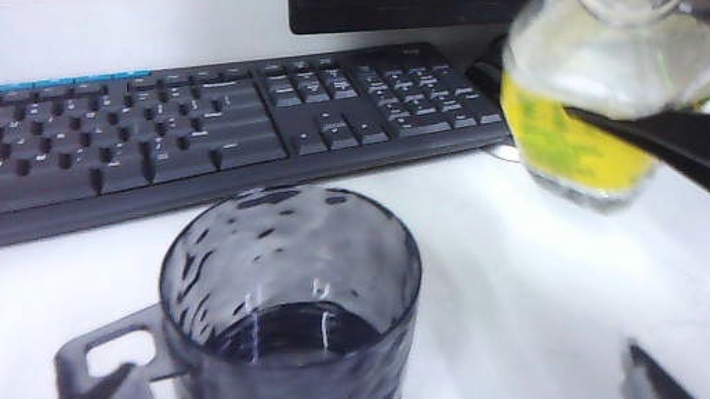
> If air were blown at the black keyboard @ [94, 149] from the photo's middle outward, which way would the black keyboard @ [94, 149] be pushed, right or left?
left
> Trimming a strip off just one side edge, which side, left or right, would you crop to cut out the bottle @ [622, 37] but keep the cup?
right
> Should a person facing the camera turn right to look at the bottle @ [622, 37]?
no
> Would a gripper entering from the right border of the photo reach the black keyboard @ [94, 149] sooner than one entering from the left border?
no
